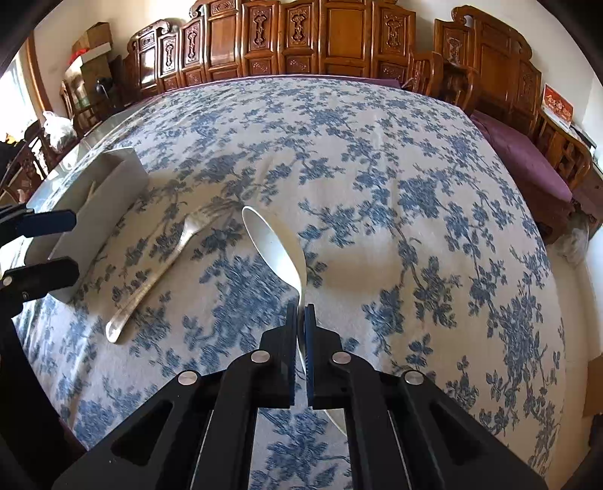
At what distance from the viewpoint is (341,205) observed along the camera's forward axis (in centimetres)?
20.8

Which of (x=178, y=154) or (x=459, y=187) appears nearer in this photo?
(x=459, y=187)

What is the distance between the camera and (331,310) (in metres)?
0.152

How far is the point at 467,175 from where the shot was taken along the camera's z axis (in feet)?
0.779

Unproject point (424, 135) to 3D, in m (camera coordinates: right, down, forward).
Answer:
(0.198, -0.189, 0.296)

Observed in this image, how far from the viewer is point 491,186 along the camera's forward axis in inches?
8.93

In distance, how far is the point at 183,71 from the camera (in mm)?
1028

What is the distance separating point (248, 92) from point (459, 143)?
18.24 inches

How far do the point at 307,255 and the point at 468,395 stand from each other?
0.164 m

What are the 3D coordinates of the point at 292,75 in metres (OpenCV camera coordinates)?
(-0.040, -0.902, 0.914)

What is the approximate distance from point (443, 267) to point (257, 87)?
567 mm

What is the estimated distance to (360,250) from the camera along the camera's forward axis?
0.179 meters

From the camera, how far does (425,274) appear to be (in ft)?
0.533

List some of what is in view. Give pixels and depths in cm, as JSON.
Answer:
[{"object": "tray", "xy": [109, 196], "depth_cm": 19.4}, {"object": "white plastic rice spoon", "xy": [277, 249], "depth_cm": 15.2}]

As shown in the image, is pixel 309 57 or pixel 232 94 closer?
pixel 232 94

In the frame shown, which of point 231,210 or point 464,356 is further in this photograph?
point 231,210

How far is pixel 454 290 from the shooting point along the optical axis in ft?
0.502

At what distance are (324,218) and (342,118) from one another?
0.229 meters
